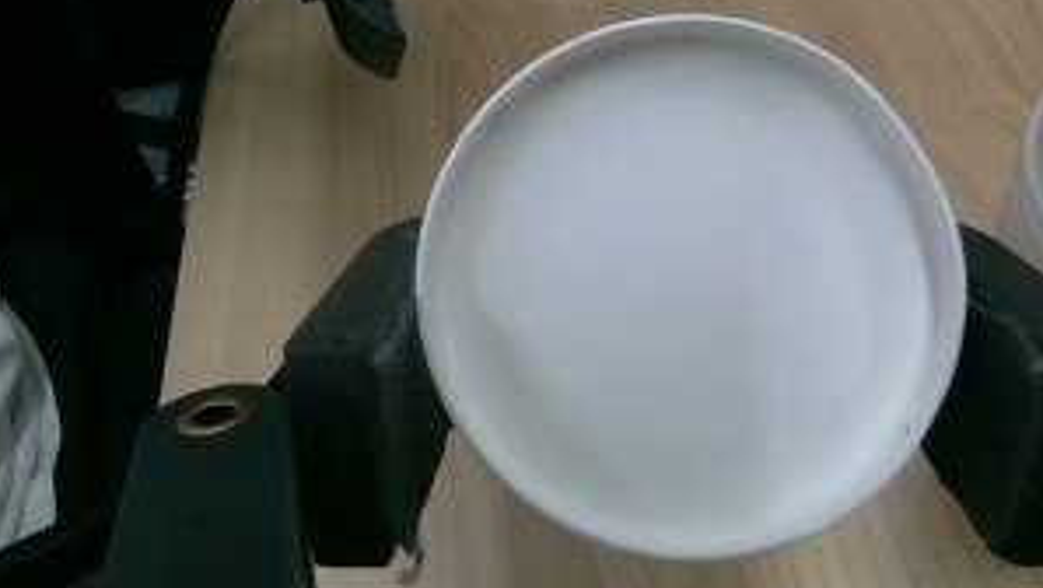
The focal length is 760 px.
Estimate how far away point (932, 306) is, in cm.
7.6
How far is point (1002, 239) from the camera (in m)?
0.148
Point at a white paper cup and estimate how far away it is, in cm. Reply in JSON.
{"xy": [691, 250], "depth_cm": 7.8}
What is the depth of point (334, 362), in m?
0.068
